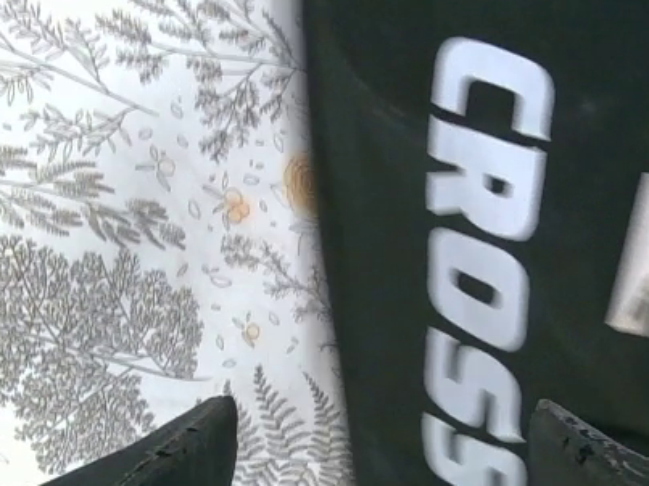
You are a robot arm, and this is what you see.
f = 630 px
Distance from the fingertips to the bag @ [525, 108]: 161 mm.
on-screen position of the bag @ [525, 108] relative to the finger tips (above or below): Above.
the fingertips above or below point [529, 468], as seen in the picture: Above.
